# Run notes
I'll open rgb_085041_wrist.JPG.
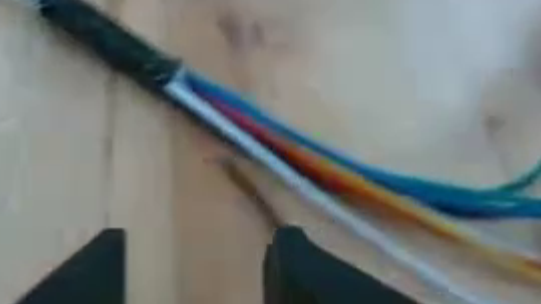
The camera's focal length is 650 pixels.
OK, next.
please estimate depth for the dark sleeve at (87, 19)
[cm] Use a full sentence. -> The distance between the lens and the dark sleeve at (87, 19) is 17.4 centimetres.
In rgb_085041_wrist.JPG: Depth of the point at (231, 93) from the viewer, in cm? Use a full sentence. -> Seen from the camera, the point at (231, 93) lies at a depth of 18.4 centimetres.
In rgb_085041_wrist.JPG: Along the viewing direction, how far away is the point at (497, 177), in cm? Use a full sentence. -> Relative to the camera, the point at (497, 177) sits at a depth of 22.8 centimetres.
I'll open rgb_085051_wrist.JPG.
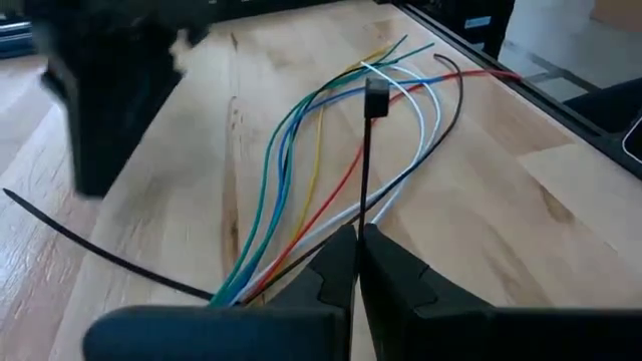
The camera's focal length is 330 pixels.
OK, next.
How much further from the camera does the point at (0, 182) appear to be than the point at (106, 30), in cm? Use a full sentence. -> Subtracting the depth of the point at (106, 30) from that of the point at (0, 182) gives 9.2 centimetres.
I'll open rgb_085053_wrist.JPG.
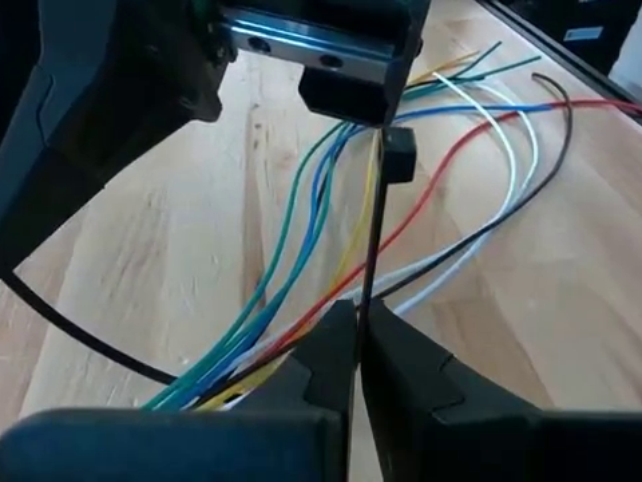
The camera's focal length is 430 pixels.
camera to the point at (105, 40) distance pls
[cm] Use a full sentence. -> The distance between the lens and the point at (105, 40) is 10.2 centimetres.
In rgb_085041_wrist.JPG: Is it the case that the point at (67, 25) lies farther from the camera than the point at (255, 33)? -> no
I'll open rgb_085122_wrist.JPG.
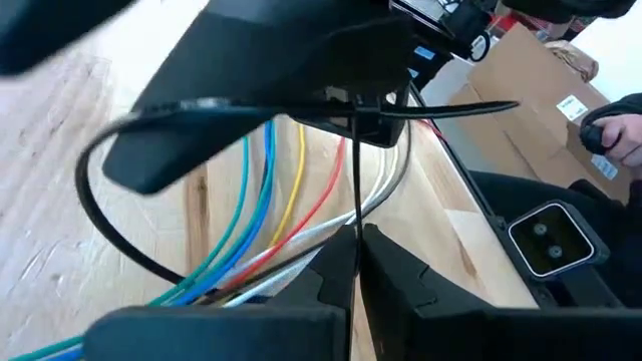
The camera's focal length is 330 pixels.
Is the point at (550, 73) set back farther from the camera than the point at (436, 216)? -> yes
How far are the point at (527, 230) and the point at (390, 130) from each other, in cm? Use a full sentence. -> The Euclidean distance from the point at (527, 230) to the point at (390, 130) measures 17.6 centimetres.
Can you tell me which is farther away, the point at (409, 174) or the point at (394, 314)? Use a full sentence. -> Measured from the camera, the farther of the point at (409, 174) and the point at (394, 314) is the point at (409, 174).
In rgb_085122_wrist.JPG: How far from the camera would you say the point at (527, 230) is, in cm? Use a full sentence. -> The camera depth at the point at (527, 230) is 24.8 centimetres.
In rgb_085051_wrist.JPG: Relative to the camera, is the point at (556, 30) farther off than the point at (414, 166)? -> yes
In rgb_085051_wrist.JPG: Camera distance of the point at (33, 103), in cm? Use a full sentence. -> From where the picture was taken, the point at (33, 103) is about 33.5 centimetres away.
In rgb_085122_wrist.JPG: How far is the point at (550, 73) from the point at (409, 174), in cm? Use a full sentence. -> Measured point to point, the point at (550, 73) and the point at (409, 174) are 238.5 centimetres apart.
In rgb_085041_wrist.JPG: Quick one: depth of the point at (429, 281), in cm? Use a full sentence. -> The estimated depth of the point at (429, 281) from the camera is 17.6 centimetres.
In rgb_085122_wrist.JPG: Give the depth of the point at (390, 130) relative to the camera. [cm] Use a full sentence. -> From where the picture was taken, the point at (390, 130) is about 14.2 centimetres away.
